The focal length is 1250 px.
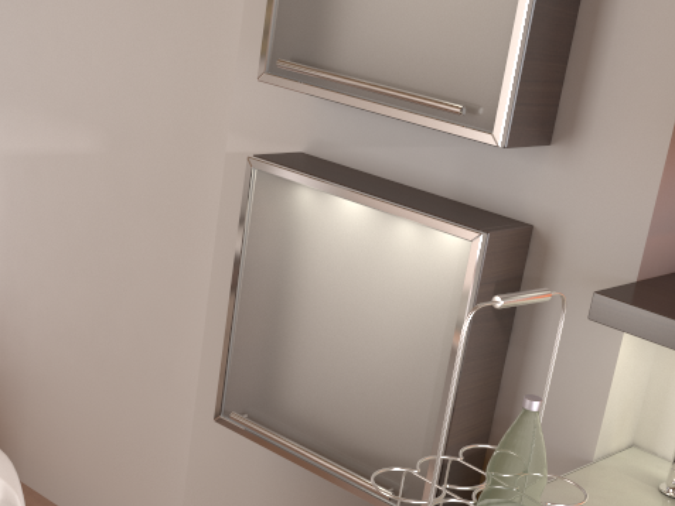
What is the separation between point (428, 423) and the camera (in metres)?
2.36

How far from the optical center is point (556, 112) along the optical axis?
7.54 feet

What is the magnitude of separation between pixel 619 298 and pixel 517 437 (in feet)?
1.71

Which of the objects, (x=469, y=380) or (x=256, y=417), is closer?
(x=469, y=380)

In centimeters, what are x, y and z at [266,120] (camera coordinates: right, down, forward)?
(-16, -29, 278)

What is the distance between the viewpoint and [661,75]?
2.17 m

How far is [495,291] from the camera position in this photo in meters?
2.32

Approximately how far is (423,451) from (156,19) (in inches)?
55.7

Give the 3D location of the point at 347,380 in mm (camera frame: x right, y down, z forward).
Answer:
(20, 255, 2483)

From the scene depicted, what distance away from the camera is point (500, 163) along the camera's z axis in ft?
7.85

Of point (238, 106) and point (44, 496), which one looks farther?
point (44, 496)

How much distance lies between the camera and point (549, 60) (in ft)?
7.32

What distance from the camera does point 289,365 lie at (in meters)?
2.58

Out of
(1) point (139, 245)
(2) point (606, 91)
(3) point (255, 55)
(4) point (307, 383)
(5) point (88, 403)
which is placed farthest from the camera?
(5) point (88, 403)

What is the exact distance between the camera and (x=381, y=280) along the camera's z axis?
7.88ft

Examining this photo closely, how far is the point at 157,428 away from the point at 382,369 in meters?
1.14

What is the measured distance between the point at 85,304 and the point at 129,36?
2.50ft

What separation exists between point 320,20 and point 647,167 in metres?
0.68

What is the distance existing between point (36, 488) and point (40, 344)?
18.2 inches

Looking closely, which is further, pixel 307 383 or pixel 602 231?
pixel 307 383

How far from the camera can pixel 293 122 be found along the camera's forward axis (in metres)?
2.73

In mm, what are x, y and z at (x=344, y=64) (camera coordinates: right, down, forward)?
(13, -355, 2412)

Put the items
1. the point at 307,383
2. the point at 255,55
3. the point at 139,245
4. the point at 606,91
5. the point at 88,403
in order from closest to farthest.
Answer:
1. the point at 606,91
2. the point at 307,383
3. the point at 255,55
4. the point at 139,245
5. the point at 88,403
